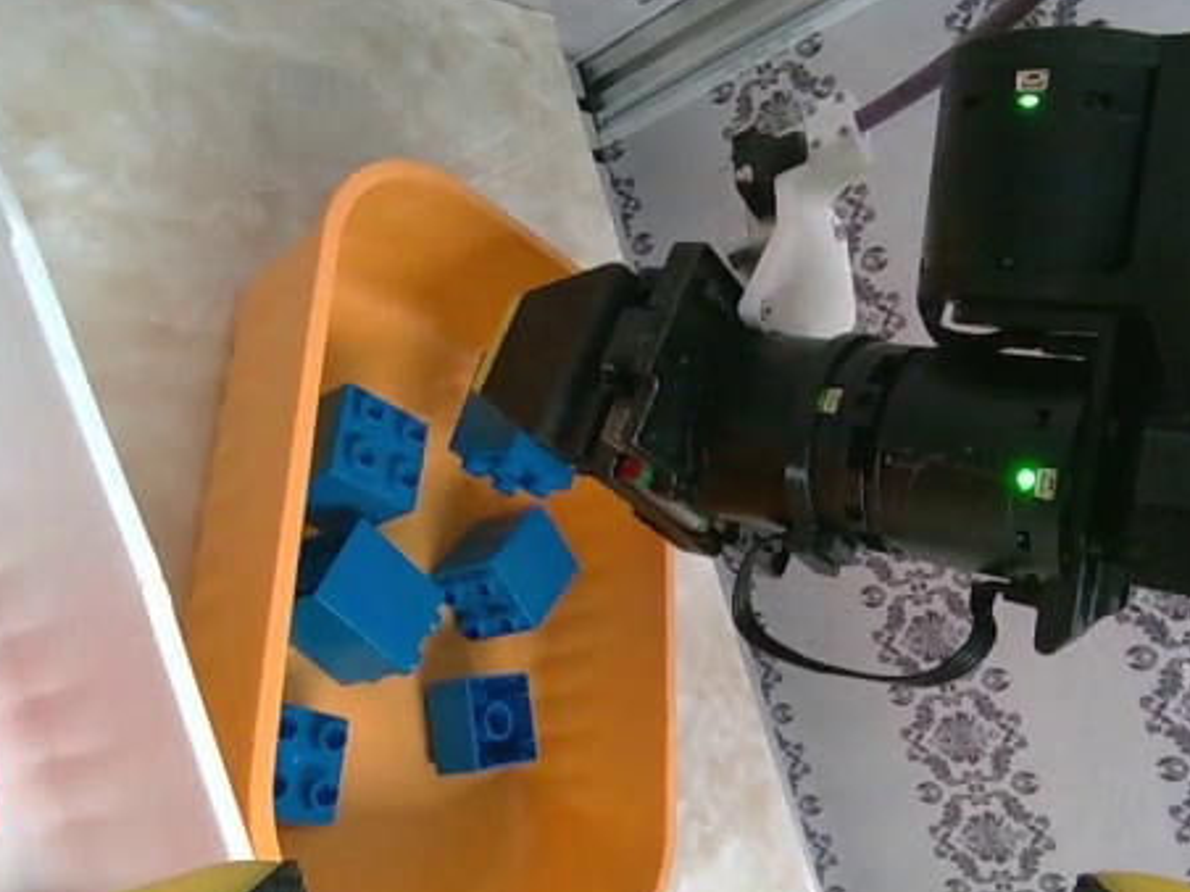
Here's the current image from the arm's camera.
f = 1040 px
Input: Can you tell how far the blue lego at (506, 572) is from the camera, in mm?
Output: about 361 mm
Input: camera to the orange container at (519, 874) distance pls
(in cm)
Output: about 36.6 cm
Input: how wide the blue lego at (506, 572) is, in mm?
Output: about 47 mm
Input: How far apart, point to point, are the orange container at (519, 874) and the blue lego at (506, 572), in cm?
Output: about 10.8 cm
